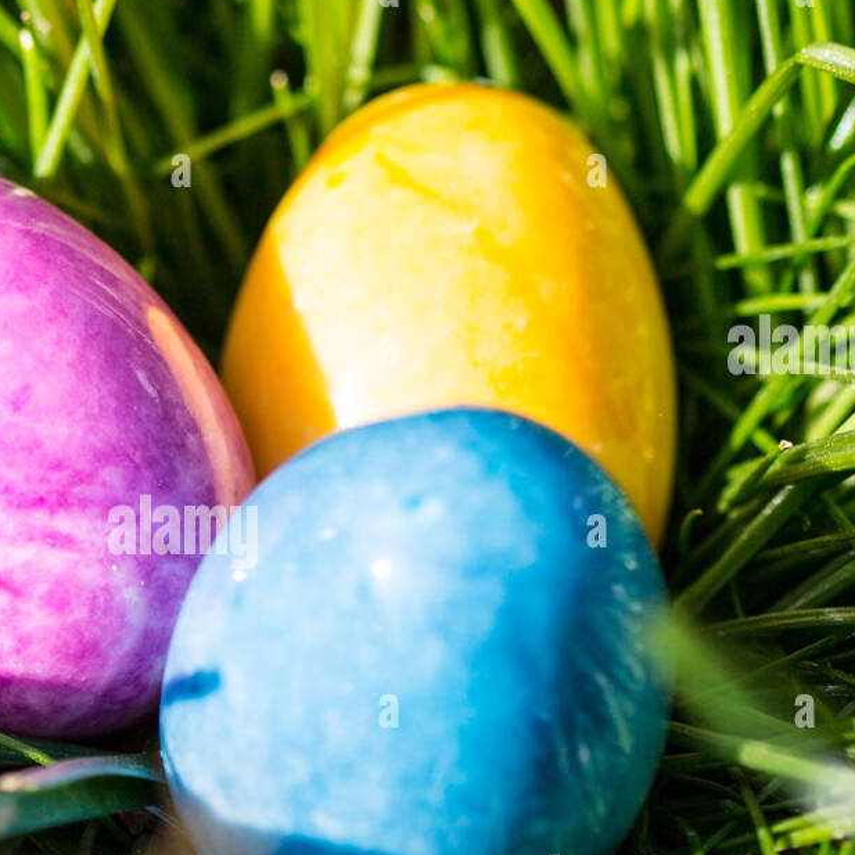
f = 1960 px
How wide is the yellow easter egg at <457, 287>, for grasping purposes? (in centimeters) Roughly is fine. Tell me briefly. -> I'd estimate 4 centimetres.
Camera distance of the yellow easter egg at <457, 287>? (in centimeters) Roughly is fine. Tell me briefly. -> Looks like 18 centimetres.
